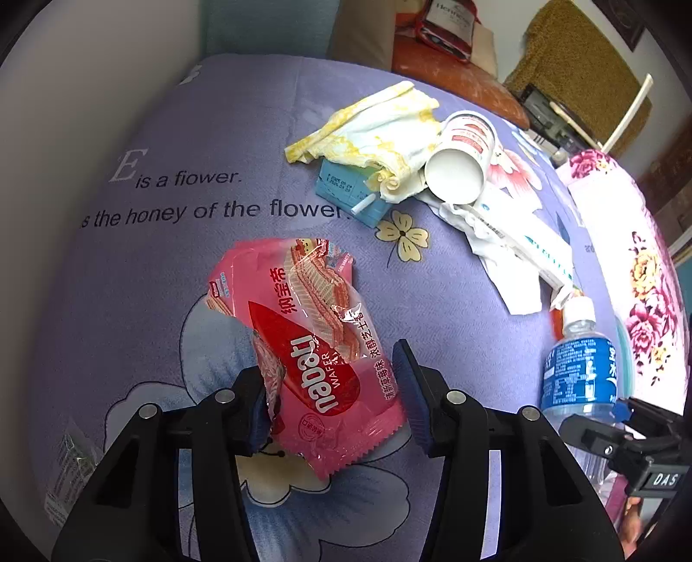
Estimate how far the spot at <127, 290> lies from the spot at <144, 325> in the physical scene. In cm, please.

about 2.7 centimeters

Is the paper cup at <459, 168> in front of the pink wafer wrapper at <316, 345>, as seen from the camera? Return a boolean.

false

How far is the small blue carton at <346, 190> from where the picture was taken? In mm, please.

about 155 millimeters

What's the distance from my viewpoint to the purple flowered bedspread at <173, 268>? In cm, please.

about 13.4 centimeters

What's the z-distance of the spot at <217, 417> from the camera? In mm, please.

about 67 millimeters

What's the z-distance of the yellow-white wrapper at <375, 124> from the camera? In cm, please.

about 16.2 centimeters

